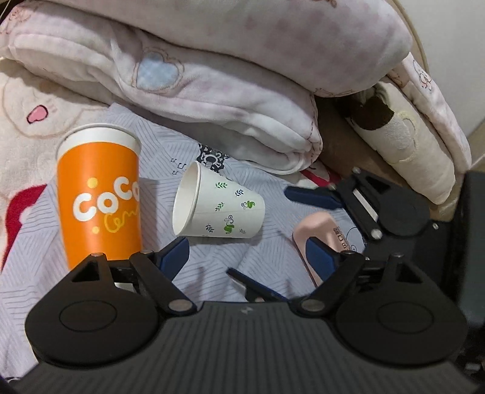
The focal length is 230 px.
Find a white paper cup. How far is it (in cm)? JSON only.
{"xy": [218, 209], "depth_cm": 19.7}
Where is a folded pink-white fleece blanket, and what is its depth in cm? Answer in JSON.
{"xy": [227, 76], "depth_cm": 26.0}
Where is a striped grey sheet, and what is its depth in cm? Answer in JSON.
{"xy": [212, 261], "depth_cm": 21.9}
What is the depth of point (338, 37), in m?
0.199
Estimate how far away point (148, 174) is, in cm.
24.1
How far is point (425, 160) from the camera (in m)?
0.424
